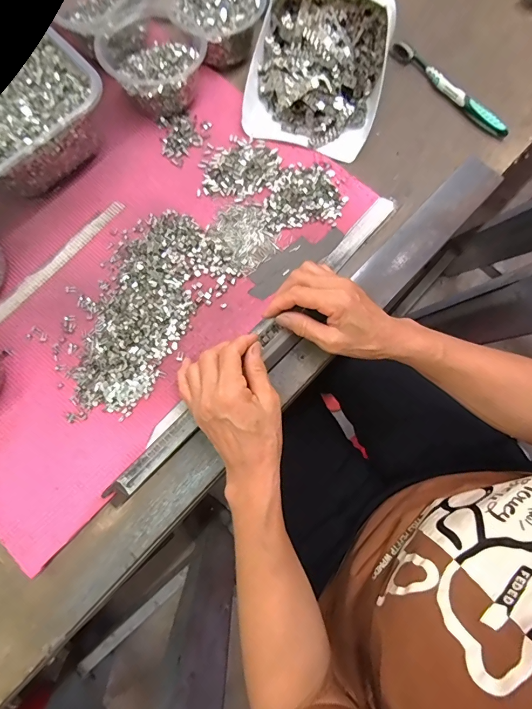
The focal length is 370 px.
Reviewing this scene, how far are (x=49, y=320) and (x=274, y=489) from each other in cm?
29.4

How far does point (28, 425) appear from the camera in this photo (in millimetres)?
375

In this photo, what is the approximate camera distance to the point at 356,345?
0.351 metres

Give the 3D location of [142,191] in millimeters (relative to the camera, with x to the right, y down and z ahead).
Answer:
(-145, -190, 436)

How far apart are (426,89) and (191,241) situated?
1.193 feet

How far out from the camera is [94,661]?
0.792 meters

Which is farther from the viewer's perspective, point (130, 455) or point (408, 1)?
point (408, 1)

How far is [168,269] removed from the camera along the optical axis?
40.6cm

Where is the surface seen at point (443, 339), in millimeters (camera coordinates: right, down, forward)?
(174, -15, 366)

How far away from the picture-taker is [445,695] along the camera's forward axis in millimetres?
216

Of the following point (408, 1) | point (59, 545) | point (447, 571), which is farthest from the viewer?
point (408, 1)

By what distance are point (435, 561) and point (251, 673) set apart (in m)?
0.175

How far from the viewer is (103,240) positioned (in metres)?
0.420

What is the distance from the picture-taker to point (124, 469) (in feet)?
1.194

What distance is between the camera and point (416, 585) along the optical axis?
0.934 ft

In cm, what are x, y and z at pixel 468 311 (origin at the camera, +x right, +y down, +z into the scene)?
(35.4, -7.5, 65.2)

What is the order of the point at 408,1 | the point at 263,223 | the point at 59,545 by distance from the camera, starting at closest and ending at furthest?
the point at 59,545
the point at 263,223
the point at 408,1

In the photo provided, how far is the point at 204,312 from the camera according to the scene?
399 millimetres

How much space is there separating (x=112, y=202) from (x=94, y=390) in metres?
0.219

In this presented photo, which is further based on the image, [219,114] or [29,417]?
[219,114]

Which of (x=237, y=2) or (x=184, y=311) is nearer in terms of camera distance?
(x=184, y=311)

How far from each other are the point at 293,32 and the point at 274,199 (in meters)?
0.194

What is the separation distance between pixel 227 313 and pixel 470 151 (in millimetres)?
353
